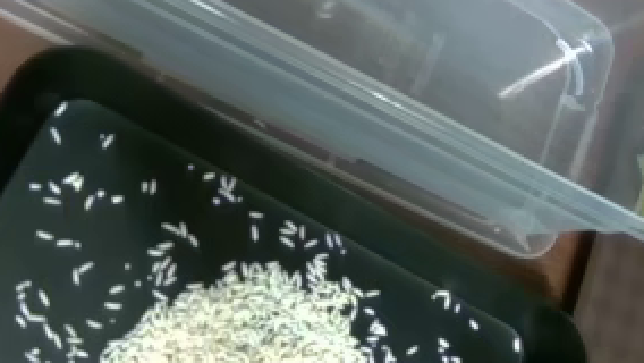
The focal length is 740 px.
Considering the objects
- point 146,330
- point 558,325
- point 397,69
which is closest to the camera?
point 146,330

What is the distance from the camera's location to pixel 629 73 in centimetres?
36.4

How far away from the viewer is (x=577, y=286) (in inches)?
14.79

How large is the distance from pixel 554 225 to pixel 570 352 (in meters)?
0.063

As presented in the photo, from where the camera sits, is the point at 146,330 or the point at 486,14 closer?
the point at 146,330

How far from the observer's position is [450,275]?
0.349 meters

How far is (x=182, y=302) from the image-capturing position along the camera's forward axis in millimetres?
319

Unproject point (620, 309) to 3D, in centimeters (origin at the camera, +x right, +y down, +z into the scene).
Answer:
(16.0, 6.9, 37.9)

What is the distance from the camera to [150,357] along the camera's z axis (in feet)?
1.021

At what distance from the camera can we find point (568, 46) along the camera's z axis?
15.41 inches

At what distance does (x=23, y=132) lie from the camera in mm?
308

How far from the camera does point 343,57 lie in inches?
14.08

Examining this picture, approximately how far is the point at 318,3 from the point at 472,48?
0.082 meters

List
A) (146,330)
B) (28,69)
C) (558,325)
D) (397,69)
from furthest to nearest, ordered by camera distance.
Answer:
(397,69)
(558,325)
(146,330)
(28,69)

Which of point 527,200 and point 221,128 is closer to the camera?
point 527,200

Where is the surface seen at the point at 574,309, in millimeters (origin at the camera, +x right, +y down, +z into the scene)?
(132, 67, 371)

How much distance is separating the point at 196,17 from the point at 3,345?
0.500ft

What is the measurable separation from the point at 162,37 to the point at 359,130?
0.085 meters

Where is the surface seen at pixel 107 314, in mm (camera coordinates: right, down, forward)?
(-88, 55, 310)

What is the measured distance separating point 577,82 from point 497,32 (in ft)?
0.170

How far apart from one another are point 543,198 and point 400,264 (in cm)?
8.8

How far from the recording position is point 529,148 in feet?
1.238

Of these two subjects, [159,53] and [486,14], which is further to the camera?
[486,14]
